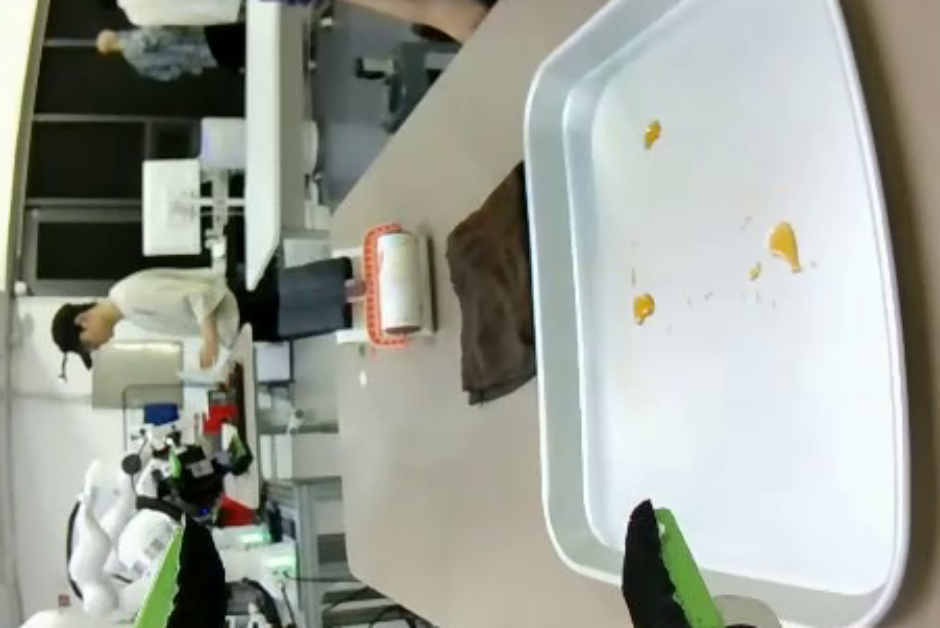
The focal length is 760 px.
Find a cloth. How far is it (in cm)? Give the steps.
Position in the image: (486, 249)
Opposite edges: (484, 203), (497, 397)
Size in the image = sqrt((497 - 484)^2 + (397 - 203)^2) = 194 px
True size: about 17.1 cm
Depth = focal length * true size / size in the image = 760 * 17.1 / 194 = 67.0 cm
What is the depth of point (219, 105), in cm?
595.7
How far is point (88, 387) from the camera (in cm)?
593.2
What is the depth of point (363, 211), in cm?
111.0
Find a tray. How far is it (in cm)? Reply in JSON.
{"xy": [695, 124], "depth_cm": 40.5}
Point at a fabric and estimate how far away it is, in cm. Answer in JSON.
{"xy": [163, 53], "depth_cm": 515.8}
